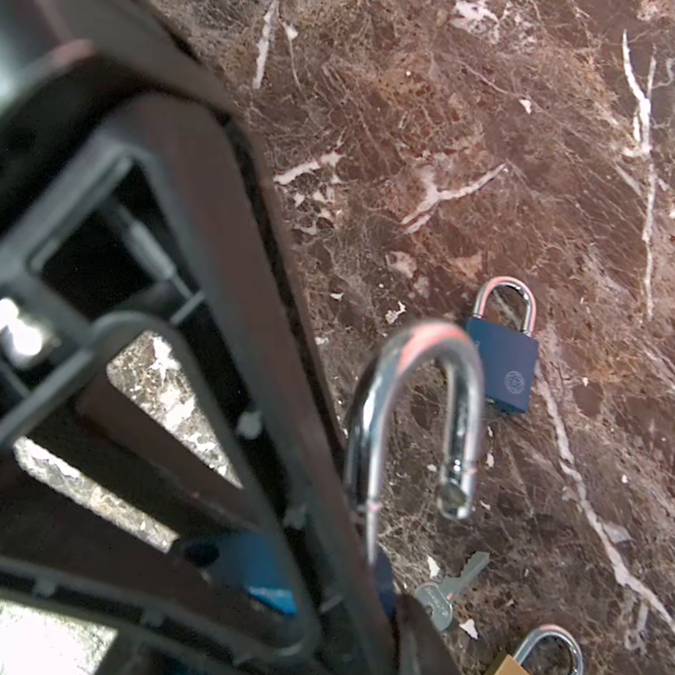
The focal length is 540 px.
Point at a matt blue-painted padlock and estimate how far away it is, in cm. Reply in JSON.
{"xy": [509, 352], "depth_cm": 26.3}
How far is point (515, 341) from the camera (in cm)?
26.5
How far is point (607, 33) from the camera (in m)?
0.33
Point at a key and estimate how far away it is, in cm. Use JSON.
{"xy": [445, 585], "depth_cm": 24.8}
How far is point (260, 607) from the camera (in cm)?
8.4
